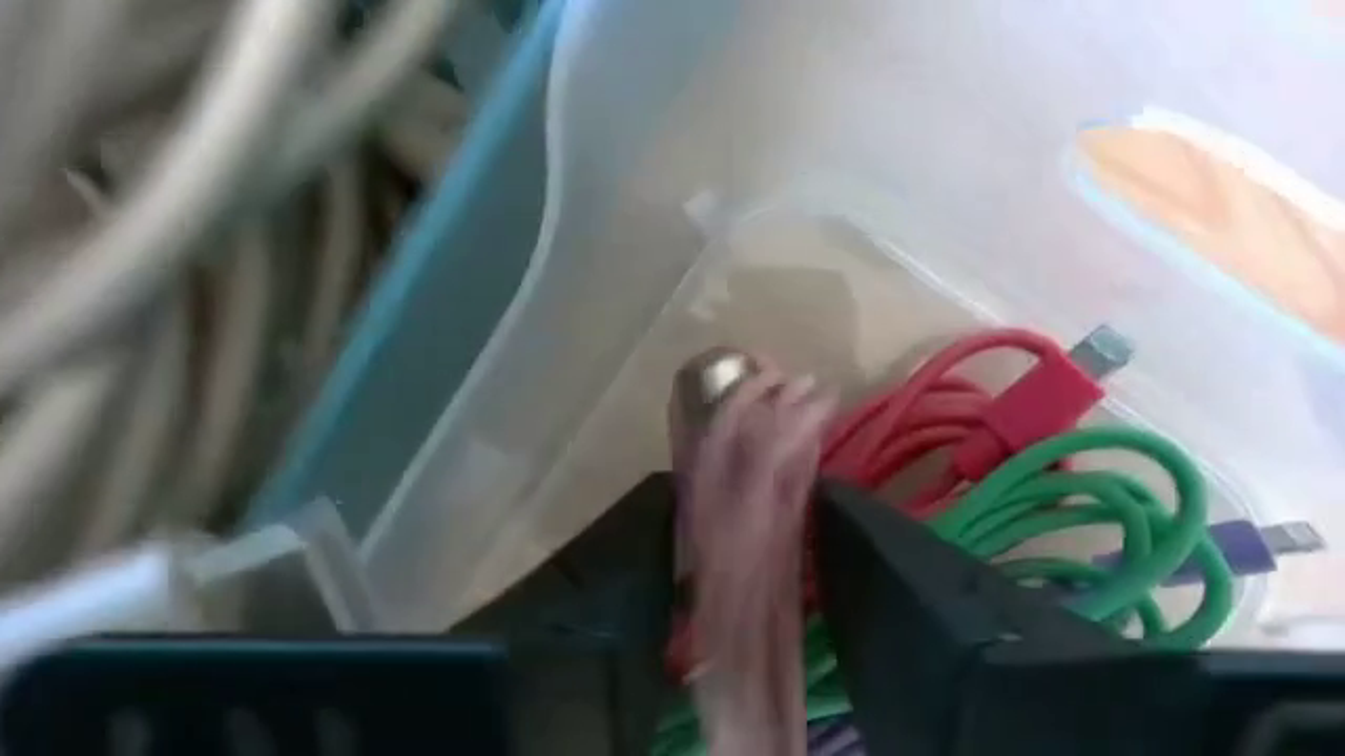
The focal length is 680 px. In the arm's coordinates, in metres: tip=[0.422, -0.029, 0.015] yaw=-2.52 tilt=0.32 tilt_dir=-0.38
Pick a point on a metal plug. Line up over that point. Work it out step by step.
Metal plug: at (717, 379)
Going straight down, the gripper lands at: (741, 503)
Gap right in the picture: about -0.005 m
Gap up in the picture: about 0.019 m
Picture right, in the arm's axes = (cos(yaw), sin(yaw)) = (cos(-2.52), sin(-2.52)) = (-0.813, -0.582)
Picture up, in the arm's axes = (-sin(yaw), cos(yaw)) = (0.582, -0.813)
Move = gap right * picture right + gap up * picture up = -0.005 * (-0.813, -0.582) + 0.019 * (0.582, -0.813) = (0.015, -0.013) m
New position = tip + move = (0.422, -0.029) + (0.015, -0.013) = (0.437, -0.042) m
Distance to move = sqrt(0.015^2 + (-0.013)^2) = 0.01985 m
Already lined up (within 0.02 m)? 0.01985 < 0.02, so yes
